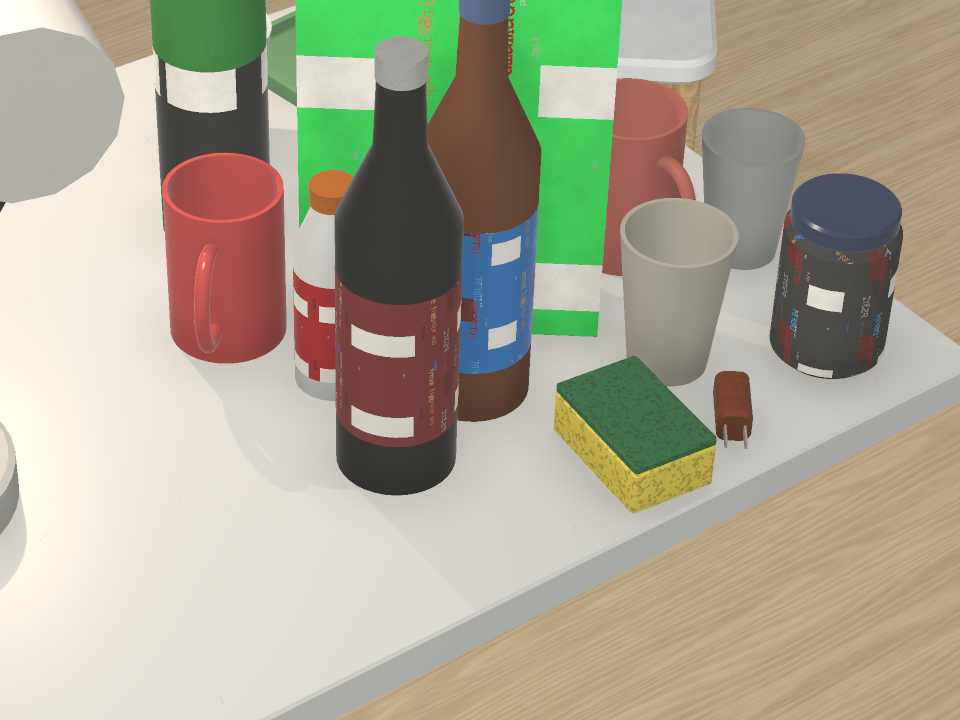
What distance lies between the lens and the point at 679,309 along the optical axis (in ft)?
5.418

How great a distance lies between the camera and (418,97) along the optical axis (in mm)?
1458

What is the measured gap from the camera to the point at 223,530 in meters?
1.581

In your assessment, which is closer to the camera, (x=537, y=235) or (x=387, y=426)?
(x=387, y=426)

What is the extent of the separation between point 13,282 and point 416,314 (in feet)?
1.224

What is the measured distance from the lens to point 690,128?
113.34 inches

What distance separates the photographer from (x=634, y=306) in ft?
5.473

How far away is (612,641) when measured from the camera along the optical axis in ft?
9.105

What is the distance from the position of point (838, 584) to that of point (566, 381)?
1.282 meters

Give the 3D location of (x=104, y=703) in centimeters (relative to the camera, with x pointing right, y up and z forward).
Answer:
(-21.3, -19.5, 146.7)

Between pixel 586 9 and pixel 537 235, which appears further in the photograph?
pixel 537 235

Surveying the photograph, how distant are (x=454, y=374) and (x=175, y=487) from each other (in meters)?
0.190

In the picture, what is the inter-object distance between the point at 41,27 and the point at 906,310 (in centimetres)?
68.0

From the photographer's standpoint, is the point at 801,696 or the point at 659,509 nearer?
the point at 659,509

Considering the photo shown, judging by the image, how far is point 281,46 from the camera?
6.571 feet

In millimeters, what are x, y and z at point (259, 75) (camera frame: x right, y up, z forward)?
(-147, 190, 1729)

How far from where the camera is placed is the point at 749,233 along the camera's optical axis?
1778 millimetres
